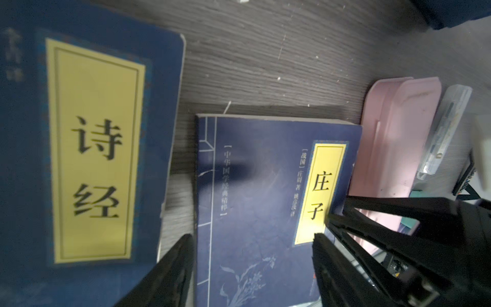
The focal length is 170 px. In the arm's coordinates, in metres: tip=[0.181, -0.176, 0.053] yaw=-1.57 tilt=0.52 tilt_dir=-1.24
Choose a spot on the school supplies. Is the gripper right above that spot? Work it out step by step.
School supplies: pixel (444, 125)
Spot straight below the gripper: (233, 219)
Offset right in the picture ≈ 0.336 m
Offset up in the picture ≈ 0.029 m
Picture right, in the arm's axes = (cos(yaw), sin(yaw)) = (cos(-1.57), sin(-1.57)) = (0.001, -1.000)
Picture up, in the arm's axes = (-sin(yaw), cos(yaw)) = (1.000, 0.001)
Move = offset right × picture right + offset up × picture up = 0.336 × (0.001, -1.000) + 0.029 × (1.000, 0.001) = (0.029, -0.336) m
New position = tip + move = (0.181, -0.176) + (0.029, -0.336) = (0.210, -0.512) m
Length of the move = √(0.029² + (-0.336)²) = 0.337 m
Lined up (within 0.02 m)? 0.337 ≥ 0.02, so no
